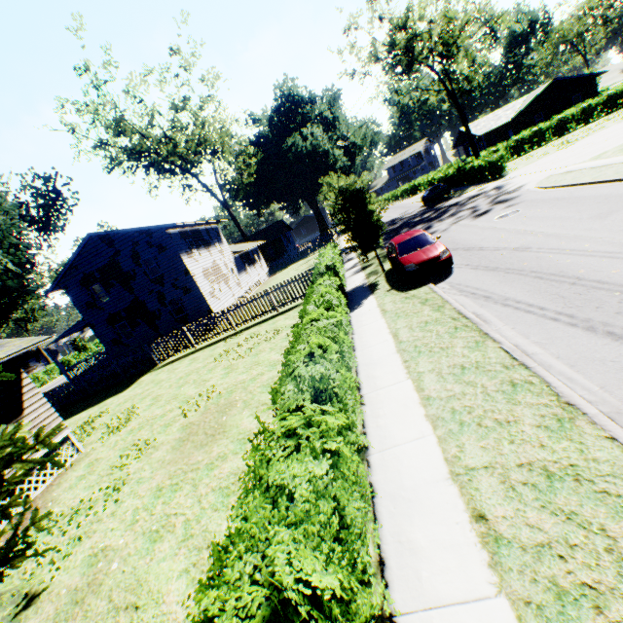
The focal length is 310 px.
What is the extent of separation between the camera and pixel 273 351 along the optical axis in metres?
12.9

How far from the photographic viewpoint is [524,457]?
4.05 metres

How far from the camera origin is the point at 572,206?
12.5 meters

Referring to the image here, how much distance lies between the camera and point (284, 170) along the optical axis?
5256 cm

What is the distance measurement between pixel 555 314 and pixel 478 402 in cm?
314

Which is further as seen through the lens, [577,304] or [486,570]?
[577,304]

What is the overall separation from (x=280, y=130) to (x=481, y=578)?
210 ft

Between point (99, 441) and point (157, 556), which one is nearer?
point (157, 556)

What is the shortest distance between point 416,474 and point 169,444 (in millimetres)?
7727

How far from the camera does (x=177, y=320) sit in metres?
24.8

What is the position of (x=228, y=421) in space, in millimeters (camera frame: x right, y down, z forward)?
(-2417, 3181, 9047)

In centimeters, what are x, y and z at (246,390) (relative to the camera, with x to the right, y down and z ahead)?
(-217, 266, 1045)

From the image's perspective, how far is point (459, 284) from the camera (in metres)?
10.5

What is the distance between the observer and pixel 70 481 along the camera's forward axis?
10234 mm

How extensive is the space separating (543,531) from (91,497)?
10.2m

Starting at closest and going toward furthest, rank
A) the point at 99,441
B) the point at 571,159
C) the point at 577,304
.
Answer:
1. the point at 577,304
2. the point at 99,441
3. the point at 571,159

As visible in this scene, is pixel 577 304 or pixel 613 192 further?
pixel 613 192

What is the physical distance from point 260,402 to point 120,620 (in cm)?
511

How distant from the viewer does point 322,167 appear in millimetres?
52938

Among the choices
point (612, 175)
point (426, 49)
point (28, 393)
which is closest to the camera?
point (28, 393)

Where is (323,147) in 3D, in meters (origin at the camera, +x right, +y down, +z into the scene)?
(2.03, -27.43, 52.09)

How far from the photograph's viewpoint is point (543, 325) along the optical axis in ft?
21.4

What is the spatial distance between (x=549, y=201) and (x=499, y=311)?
10645 mm
